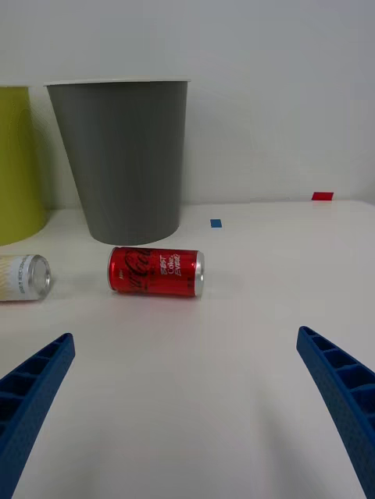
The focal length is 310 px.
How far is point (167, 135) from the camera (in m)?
0.421
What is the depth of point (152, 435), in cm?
21.6
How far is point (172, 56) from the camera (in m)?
0.504
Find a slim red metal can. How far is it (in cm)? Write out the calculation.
Pixel: (155, 272)
Edges: (108, 269), (203, 274)
Size in the image = √((203 - 108)² + (274 - 269)²) = 95 px
True size ≈ 10.7 cm
Distance from the camera = focal length · true size / size in the image = 310 · 10.7 / 95 = 34.9 cm
